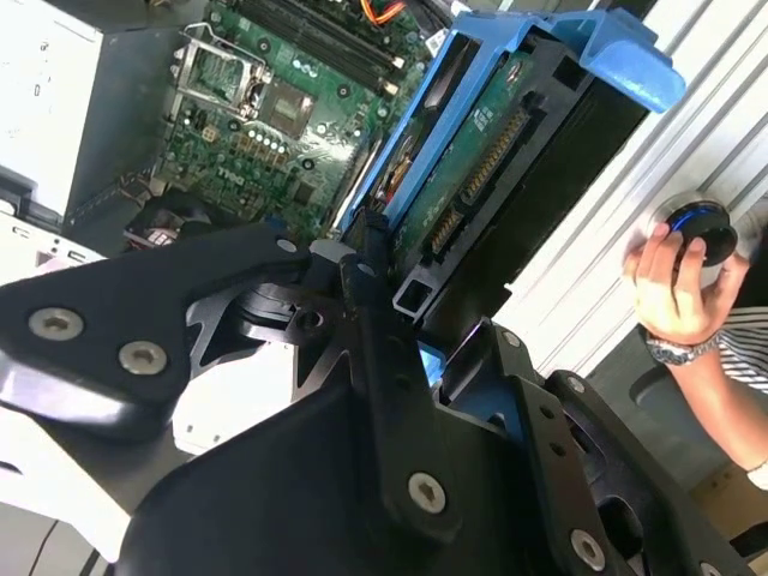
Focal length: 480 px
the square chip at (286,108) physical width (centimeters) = 4.2
